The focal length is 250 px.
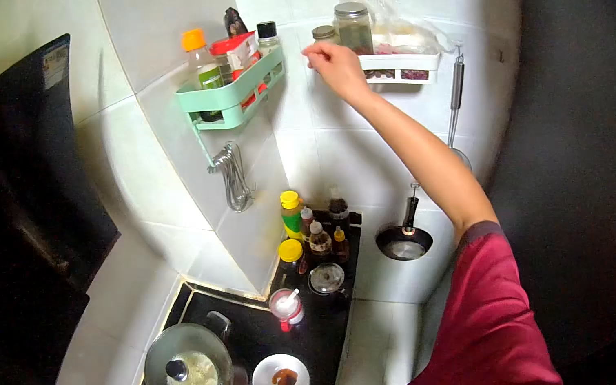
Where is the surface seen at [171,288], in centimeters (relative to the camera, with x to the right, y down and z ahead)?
(-45.4, 31.8, 70.4)

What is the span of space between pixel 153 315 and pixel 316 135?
0.76m

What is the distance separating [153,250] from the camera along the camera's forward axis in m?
0.66

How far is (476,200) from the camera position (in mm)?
264

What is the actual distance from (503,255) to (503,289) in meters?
0.05

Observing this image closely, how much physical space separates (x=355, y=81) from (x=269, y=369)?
2.294 feet

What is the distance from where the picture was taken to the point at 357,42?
41.4 centimetres

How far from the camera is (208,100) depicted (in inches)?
12.38

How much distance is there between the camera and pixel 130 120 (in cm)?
29.8

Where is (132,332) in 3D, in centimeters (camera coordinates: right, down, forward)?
(-51.9, 40.9, 51.9)

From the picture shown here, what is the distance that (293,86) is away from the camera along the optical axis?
60.8 cm

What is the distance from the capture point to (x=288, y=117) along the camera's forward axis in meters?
0.67

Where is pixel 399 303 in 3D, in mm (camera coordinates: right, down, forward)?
(582, 683, 1384)

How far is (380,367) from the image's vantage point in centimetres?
110.3

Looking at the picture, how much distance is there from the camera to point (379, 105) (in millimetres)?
313
